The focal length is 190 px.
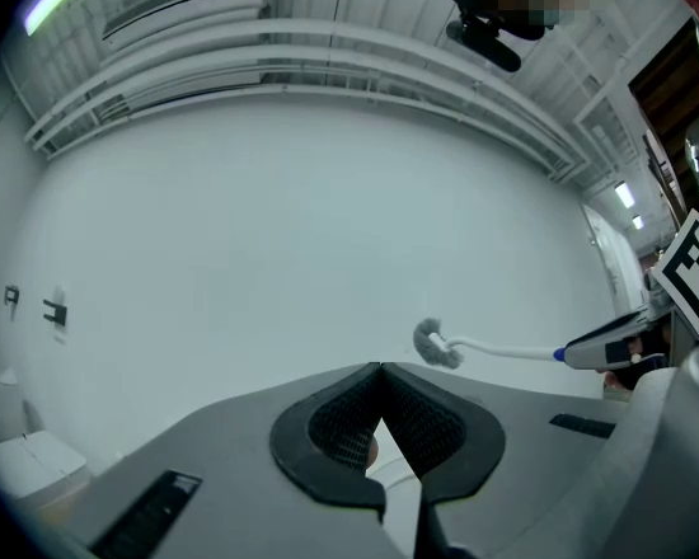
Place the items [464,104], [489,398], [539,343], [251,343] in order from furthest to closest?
1. [464,104]
2. [539,343]
3. [251,343]
4. [489,398]

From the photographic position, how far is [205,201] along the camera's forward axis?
0.670 metres

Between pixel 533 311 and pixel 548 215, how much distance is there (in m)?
0.905

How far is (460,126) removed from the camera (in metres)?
1.107

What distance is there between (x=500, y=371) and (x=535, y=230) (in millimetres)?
929

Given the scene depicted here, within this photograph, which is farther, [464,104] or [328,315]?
[464,104]

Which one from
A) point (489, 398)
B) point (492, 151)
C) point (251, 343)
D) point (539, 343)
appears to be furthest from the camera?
point (492, 151)

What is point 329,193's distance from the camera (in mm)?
745

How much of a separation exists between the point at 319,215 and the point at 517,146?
185.8 centimetres

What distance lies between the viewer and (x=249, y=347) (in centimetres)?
55.1

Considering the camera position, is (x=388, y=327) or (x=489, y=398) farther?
(x=388, y=327)

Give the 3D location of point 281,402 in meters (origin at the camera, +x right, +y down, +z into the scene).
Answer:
(-0.029, 0.050, 0.072)

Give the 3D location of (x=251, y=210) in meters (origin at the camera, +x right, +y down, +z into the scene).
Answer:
(-0.383, -0.260, 0.683)

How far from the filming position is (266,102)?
91.4cm

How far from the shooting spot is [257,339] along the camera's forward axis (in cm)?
56.0

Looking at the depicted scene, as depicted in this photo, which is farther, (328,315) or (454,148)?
(454,148)

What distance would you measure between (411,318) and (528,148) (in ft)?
6.421

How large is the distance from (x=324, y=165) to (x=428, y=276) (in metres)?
0.663

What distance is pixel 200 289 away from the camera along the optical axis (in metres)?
0.577

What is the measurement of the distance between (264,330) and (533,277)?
123.7cm

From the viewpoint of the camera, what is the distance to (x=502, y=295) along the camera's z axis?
694mm

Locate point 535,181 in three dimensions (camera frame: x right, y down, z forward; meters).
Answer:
(1.572, -0.839, 1.069)

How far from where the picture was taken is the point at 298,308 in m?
0.604
